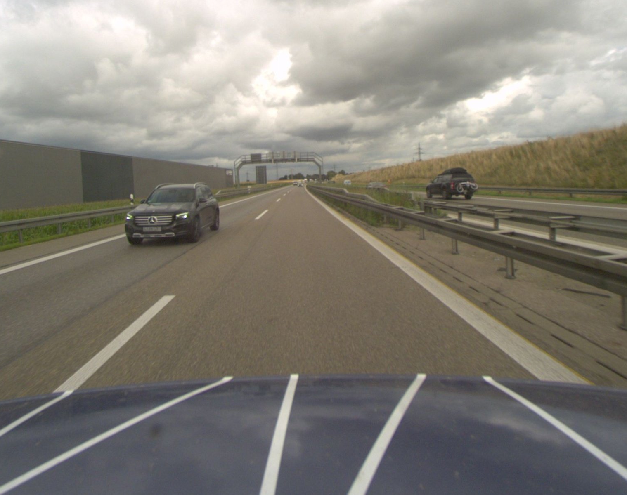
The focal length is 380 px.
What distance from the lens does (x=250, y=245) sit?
10459 mm

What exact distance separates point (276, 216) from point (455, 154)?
2326 inches

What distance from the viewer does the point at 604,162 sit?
30968mm

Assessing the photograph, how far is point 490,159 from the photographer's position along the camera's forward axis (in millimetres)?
52944

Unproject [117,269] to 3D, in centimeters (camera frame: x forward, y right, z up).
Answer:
(770, -405, -45)

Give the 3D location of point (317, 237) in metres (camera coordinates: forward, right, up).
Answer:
(11.53, 0.06, 0.35)

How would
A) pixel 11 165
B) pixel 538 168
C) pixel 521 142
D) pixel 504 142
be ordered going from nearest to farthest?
pixel 538 168 → pixel 521 142 → pixel 504 142 → pixel 11 165

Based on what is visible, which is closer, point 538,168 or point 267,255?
point 267,255

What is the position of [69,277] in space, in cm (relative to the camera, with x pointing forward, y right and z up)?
(717, -472, -56)

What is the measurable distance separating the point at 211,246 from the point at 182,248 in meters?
0.81

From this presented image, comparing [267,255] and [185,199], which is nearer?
[267,255]

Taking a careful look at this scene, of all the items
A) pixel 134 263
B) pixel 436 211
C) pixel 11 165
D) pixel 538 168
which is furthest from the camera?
pixel 11 165

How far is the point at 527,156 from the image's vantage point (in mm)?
44038

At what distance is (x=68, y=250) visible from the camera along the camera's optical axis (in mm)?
10363

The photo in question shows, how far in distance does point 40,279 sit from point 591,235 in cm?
1002

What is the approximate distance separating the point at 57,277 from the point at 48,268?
112cm

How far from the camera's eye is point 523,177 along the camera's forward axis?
39.2m

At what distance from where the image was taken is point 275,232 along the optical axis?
12883 millimetres

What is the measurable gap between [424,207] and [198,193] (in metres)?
8.03

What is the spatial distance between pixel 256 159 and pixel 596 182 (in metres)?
45.9

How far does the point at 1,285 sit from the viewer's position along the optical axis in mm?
6708

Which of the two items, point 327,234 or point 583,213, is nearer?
point 327,234

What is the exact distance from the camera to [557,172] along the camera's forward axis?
34.8 m
